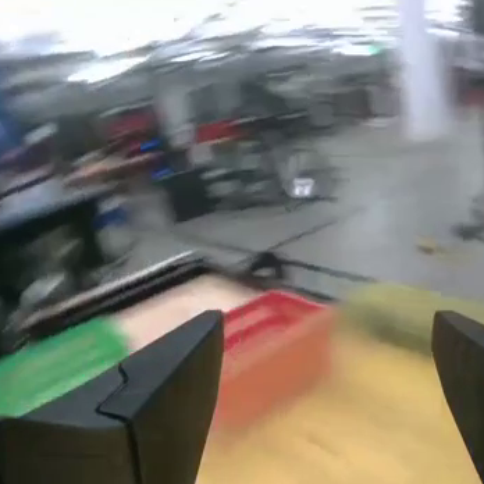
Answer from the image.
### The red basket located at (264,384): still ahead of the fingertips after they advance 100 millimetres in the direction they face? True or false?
true

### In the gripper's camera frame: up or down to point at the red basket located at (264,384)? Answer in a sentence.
Head down to aim at the red basket located at (264,384).

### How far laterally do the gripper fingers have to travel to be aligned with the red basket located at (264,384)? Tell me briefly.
Looks like 30 millimetres left.

